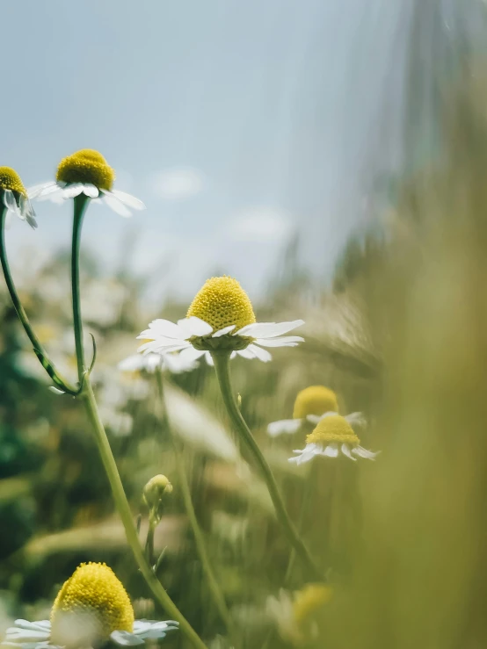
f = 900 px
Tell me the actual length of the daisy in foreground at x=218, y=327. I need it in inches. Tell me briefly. The longest visible dimension of the daisy in foreground at x=218, y=327 is 0.8 inches.
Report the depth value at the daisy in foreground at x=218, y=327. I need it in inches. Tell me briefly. The daisy in foreground at x=218, y=327 sits 4.8 inches from the camera.
